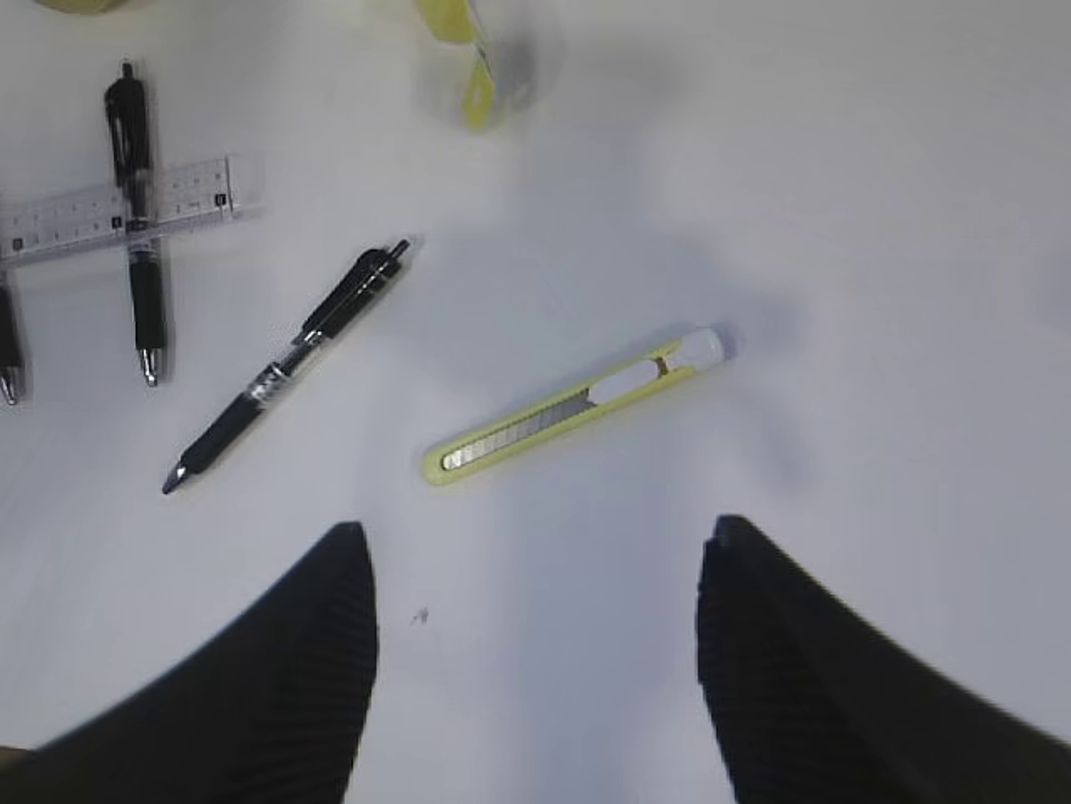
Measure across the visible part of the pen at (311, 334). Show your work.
Actual size: about 14.6 cm
Edges: (162, 486), (404, 240)
Apparent size = sqrt((404 - 162)^2 + (486 - 240)^2) = 345 px
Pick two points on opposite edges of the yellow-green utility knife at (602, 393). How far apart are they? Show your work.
Actual size: about 12.6 cm
Edges: (424, 475), (719, 341)
Apparent size = sqrt((719 - 424)^2 + (475 - 341)^2) = 324 px
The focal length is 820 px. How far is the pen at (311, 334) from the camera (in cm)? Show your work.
Distance from the camera = focal length * actual size / apparent size = 820 * 14.6 / 345 = 34.7 cm
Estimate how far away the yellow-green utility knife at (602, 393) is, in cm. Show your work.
Distance from the camera = focal length * actual size / apparent size = 820 * 12.6 / 324 = 31.9 cm
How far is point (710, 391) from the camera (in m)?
0.31
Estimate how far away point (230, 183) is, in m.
0.36
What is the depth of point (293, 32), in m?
0.37
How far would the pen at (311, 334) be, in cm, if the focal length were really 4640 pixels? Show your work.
Distance from the camera = focal length * actual size / apparent size = 4640 * 14.6 / 345 = 196.4 cm
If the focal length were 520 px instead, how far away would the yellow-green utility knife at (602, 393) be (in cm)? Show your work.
Distance from the camera = focal length * actual size / apparent size = 520 * 12.6 / 324 = 20.2 cm
